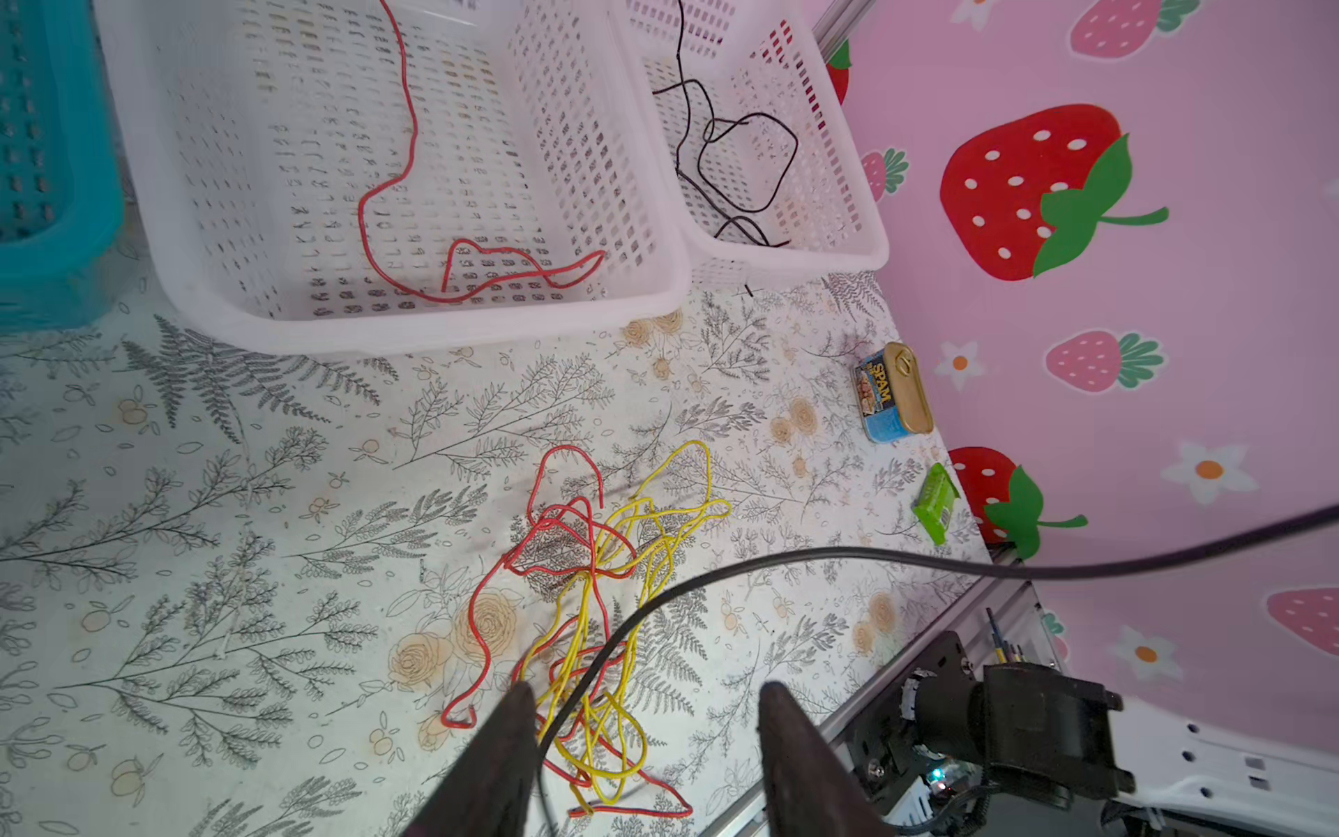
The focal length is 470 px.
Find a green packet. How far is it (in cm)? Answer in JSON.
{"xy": [936, 501], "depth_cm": 55.1}
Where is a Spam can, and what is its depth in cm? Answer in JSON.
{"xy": [895, 395], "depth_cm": 51.1}
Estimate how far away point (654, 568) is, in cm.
36.4
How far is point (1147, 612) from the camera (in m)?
0.539
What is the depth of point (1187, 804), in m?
0.306
